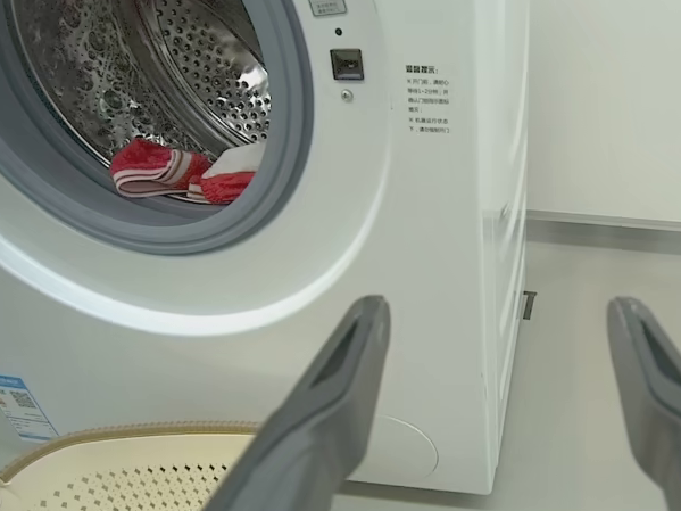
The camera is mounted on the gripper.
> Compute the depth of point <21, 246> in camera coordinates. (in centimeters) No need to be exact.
57 centimeters
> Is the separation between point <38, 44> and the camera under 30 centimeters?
no
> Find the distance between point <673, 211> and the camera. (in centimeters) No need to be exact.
85 centimeters
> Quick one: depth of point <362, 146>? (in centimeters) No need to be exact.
40 centimeters
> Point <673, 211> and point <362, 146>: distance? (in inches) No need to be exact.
27 inches
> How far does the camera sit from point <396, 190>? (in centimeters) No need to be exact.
39 centimeters
